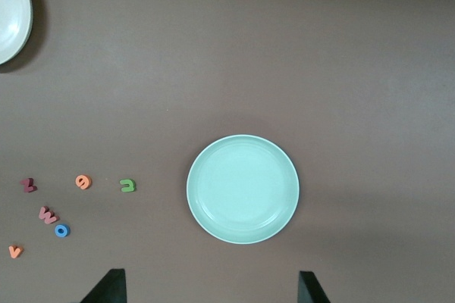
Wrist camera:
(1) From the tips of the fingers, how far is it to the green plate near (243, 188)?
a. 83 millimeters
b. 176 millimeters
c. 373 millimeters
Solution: c
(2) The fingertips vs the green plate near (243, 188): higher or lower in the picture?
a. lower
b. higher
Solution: a
